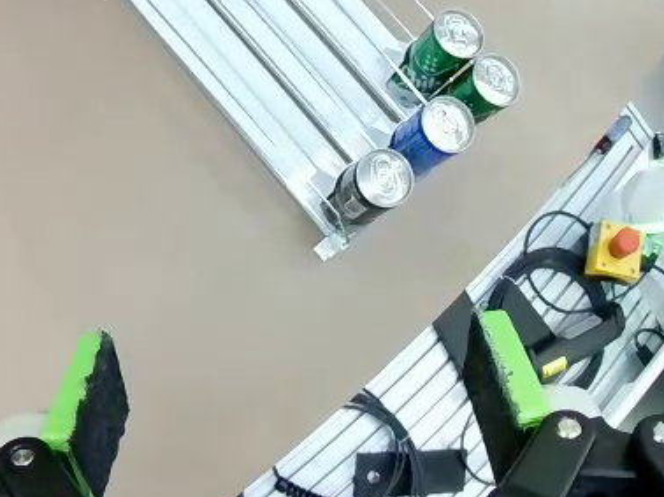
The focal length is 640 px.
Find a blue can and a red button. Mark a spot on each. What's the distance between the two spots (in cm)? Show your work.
Blue can: at (440, 132), depth ≈ 53.2 cm
Red button: at (626, 243), depth ≈ 75.0 cm
Gap across the image ≈ 37.2 cm
Depth gap = 75.0 - 53.2 = 21.8 cm
Total distance = √(gap across the image² + depth gap²) = √(37.2² + 21.8²) = 43.1 cm
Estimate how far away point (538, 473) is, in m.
0.082
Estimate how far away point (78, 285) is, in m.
0.589
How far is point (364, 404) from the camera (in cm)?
72.5
